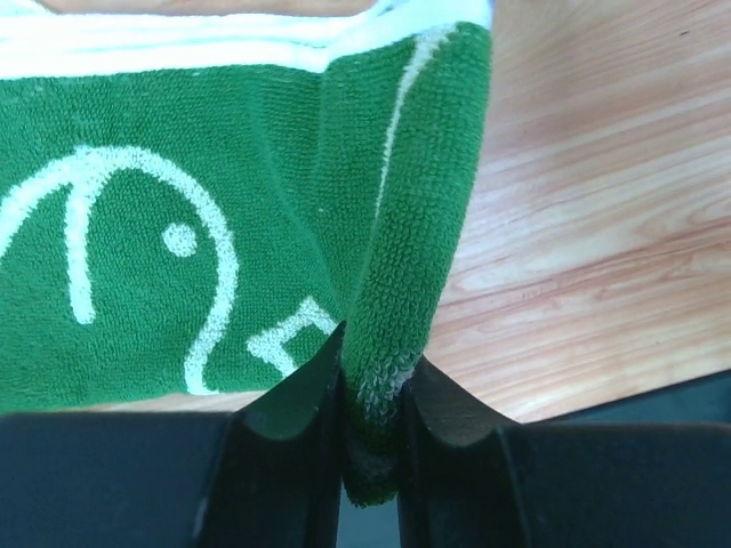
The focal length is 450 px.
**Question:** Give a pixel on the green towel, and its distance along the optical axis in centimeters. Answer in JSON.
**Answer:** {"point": [171, 227], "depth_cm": 15.7}

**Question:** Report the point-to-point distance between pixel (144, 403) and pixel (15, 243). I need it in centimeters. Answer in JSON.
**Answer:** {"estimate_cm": 7.7}

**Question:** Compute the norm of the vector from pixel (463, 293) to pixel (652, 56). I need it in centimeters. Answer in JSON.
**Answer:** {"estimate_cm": 10.8}

